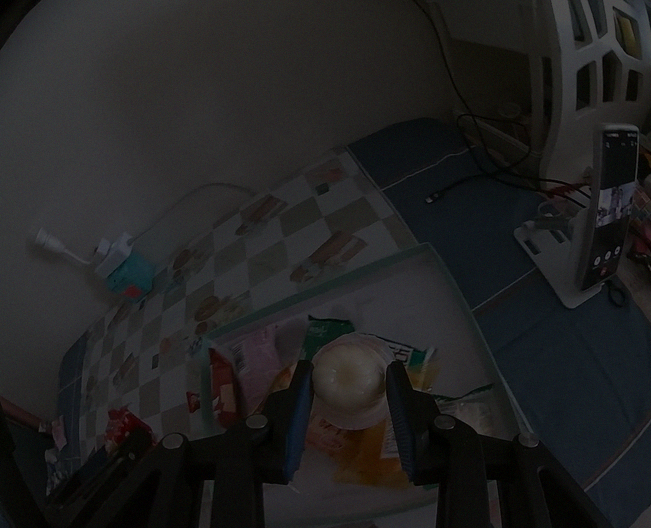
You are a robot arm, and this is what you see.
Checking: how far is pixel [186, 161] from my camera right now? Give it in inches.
17.5
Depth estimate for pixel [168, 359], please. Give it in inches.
14.8
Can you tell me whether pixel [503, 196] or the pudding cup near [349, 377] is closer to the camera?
pudding cup near [349, 377]
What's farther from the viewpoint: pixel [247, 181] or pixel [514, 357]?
pixel [247, 181]
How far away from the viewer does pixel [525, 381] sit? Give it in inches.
7.3
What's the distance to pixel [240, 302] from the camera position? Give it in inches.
14.8
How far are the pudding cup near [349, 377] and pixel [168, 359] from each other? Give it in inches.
15.3
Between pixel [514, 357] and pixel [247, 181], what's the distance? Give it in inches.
19.8
